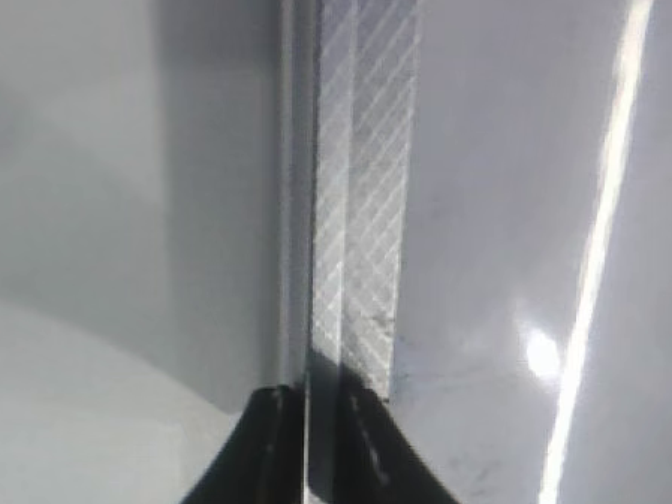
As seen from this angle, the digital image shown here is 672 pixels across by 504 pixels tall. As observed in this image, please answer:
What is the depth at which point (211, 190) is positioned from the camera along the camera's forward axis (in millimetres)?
107

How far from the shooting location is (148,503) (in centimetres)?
12.7

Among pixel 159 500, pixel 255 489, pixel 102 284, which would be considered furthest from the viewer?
pixel 159 500

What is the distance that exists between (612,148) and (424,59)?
1.50 inches

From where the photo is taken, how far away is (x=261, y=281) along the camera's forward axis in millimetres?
117

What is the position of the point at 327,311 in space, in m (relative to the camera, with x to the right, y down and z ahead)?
(-0.001, 0.009, 0.110)

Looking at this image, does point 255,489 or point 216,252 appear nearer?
point 255,489

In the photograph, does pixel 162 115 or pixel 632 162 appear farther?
pixel 632 162

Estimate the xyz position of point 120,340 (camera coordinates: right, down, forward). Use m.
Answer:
(-0.033, 0.014, 0.112)

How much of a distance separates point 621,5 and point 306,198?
0.178ft

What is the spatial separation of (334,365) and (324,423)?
0.43 inches

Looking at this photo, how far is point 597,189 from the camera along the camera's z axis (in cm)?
12.2

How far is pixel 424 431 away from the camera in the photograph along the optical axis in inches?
5.11

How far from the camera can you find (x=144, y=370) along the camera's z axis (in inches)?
4.55

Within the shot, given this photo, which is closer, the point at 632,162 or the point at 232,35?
the point at 232,35

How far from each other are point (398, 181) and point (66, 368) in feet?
0.188

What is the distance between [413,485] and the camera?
3.44 inches

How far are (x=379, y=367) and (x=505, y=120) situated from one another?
43 millimetres

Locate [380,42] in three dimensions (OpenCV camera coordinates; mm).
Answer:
(6, -28, 98)

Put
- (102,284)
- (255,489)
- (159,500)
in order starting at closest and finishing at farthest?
(255,489) → (102,284) → (159,500)

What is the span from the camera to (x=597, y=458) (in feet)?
0.496

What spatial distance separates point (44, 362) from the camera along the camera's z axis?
10.8cm

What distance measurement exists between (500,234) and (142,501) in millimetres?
76
